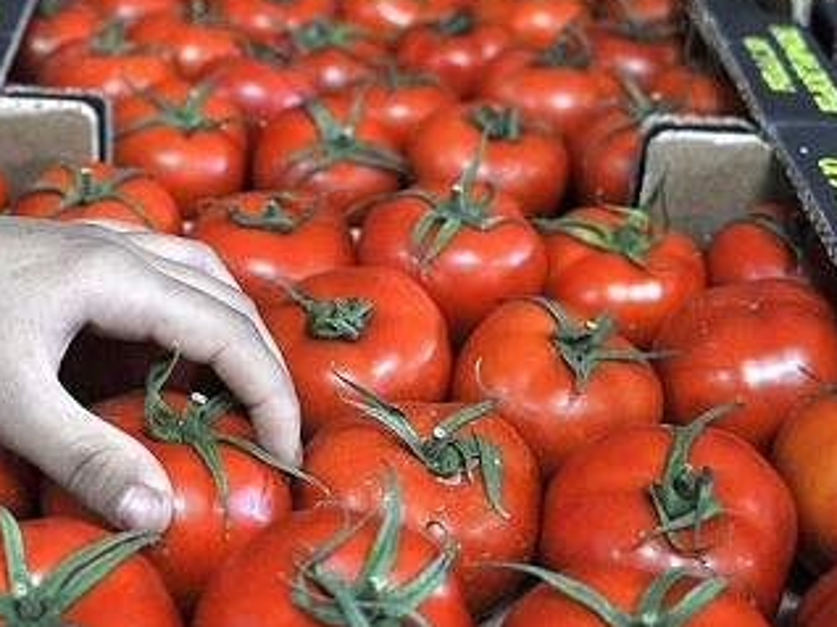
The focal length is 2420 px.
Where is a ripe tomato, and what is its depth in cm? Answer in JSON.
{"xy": [672, 507], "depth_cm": 70.9}
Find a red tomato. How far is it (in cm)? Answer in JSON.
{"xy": [196, 480], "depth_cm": 71.1}
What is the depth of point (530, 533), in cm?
73.8
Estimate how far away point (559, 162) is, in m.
0.981
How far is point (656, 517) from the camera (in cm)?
71.1
